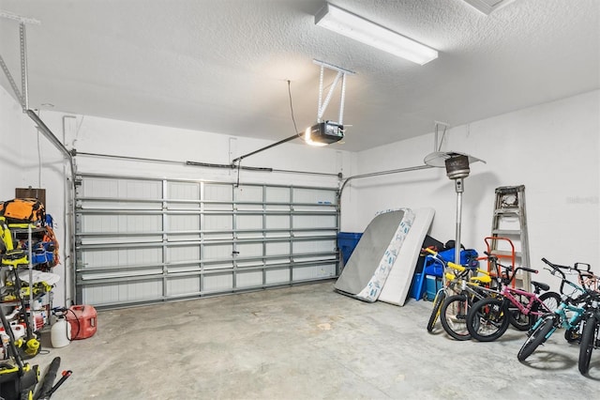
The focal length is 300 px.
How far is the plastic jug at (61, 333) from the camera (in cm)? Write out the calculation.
Endpoints: (60, 318), (60, 348)
True size: about 31.2 cm
Size in the image = 348 - 318 = 30 px
Depth = focal length * true size / size in the image = 300 * 31.2 / 30 = 312.0 cm
